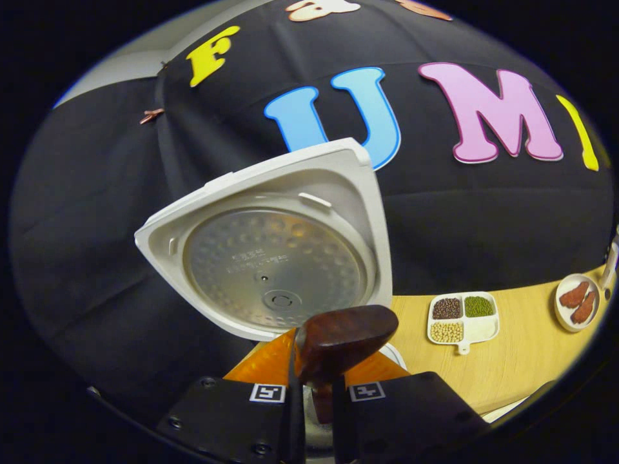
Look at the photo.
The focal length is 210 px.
**Question:** Which sits closer to the camera, the dark bowl at (345, 338) or the spot at (425, 285), in this frame?
**Answer:** the dark bowl at (345, 338)

**Question:** the depth at the spot at (291, 93)? Round it.
**Answer:** 41cm

**Question:** How far back from the lens is the spot at (276, 229)? Round it.
**Answer:** 15cm

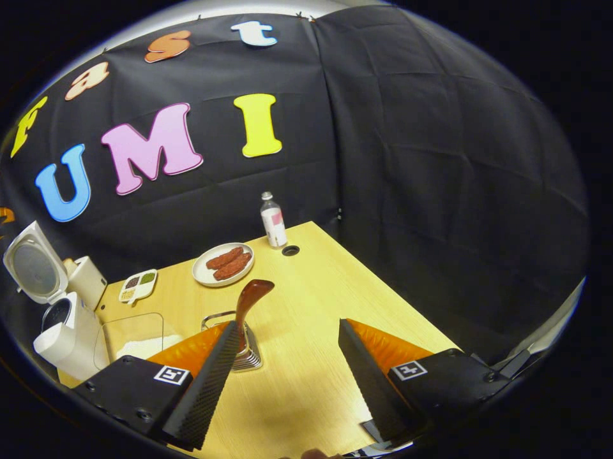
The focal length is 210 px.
**Question:** Which sits closer to the camera, the wooden spoon at (251, 296) or the wooden table at (336, 287), in this frame?
**Answer:** the wooden spoon

**Question:** the depth at the spot at (202, 192)? Round it.
**Answer:** 71cm

**Question:** How far back from the lens is the small bottle at (274, 220)? Round it.
**Answer:** 61cm

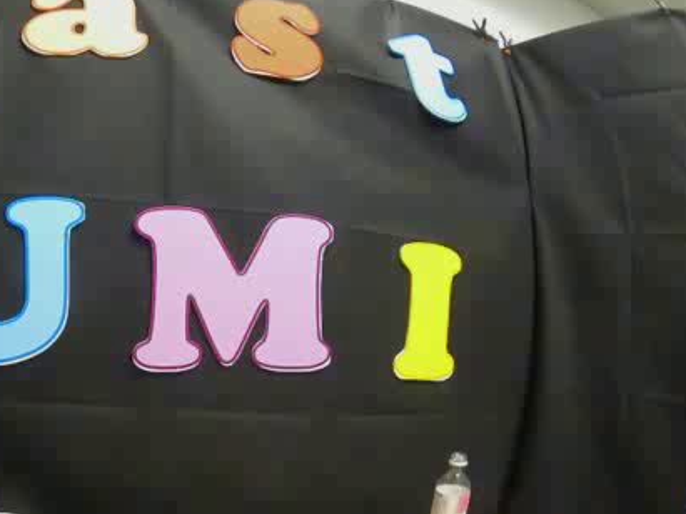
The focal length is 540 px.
**Question:** the depth at the spot at (227, 84)? Round it.
**Answer:** 94cm

**Question:** How far back from the lens is the spot at (459, 316)? Round it.
**Answer:** 105cm

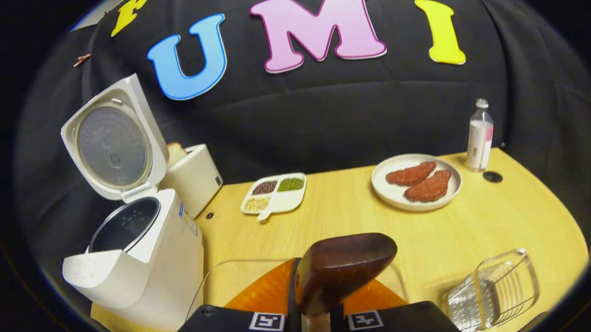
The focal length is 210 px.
**Question:** the depth at the dark brown wooden spoon at (343, 266)? Round it.
**Answer:** 5cm

**Question:** How far back from the lens is the spot at (312, 316)? Round it.
**Answer:** 7cm

